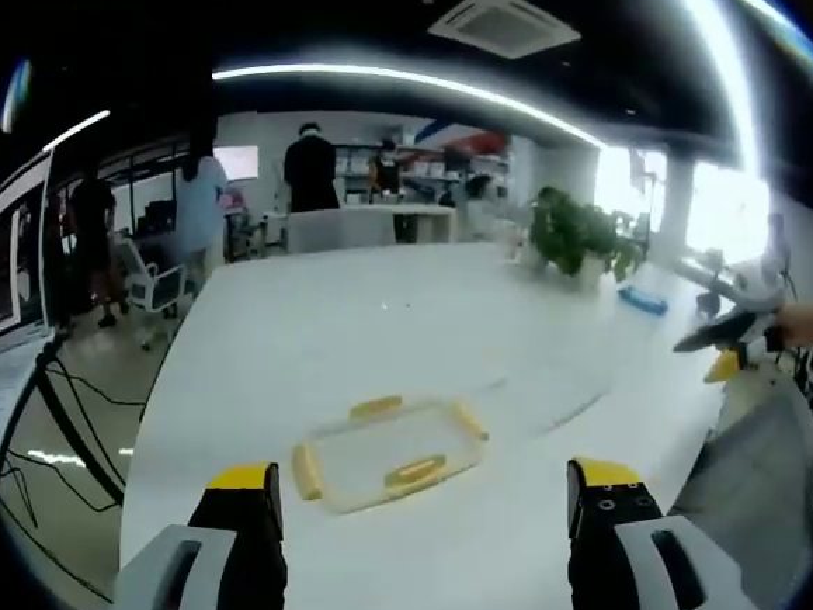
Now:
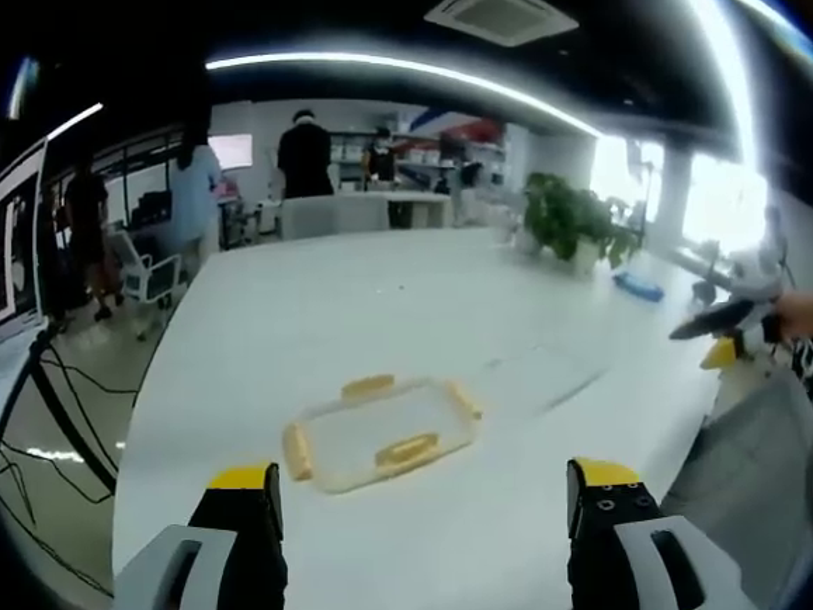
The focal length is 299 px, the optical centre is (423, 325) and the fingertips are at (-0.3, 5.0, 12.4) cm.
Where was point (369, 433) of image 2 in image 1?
[377, 455]
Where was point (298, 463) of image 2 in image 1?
[307, 482]
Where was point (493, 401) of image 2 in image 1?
[499, 421]
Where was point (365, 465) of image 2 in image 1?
[374, 487]
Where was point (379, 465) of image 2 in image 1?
[387, 487]
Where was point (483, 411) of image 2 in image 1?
[490, 432]
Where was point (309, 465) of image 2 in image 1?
[318, 486]
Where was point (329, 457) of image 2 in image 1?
[337, 477]
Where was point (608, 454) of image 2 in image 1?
[609, 456]
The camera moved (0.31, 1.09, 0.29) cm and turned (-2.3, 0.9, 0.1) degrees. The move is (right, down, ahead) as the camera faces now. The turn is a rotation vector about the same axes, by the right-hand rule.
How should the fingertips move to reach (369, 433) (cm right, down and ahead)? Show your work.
Same point in image 1: (377, 455)
Lens distortion: small
Without the rotation = (377, 455) rotated by (2.3, -0.9, -0.1) degrees = (373, 441)
Shift in y = 441 − 433 = 8 px, too small to triangulate
Estimated depth ≈ 28.7 cm
Right of the camera ≈ -5.4 cm
Down from the camera ≈ 11.0 cm
Offset = (right, down, depth) − fingertips = (-5.4, 11.0, 28.7) − (-0.3, 5.0, 12.4) = (-5.1, 6.0, 16.3) cm
Would closing now pinch that exact spot? no
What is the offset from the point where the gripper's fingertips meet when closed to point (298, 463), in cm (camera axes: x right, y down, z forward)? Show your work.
Same point in image 1: (307, 482)
Lens distortion: too large to triangulate
Estimated depth ≈ 23.9 cm
Right of the camera ≈ -11.6 cm
Down from the camera ≈ 12.8 cm
Offset = (right, down, depth) − fingertips = (-11.6, 12.8, 23.9) − (-0.3, 5.0, 12.4) = (-11.3, 7.8, 11.5) cm
Would closing now pinch that exact spot? no
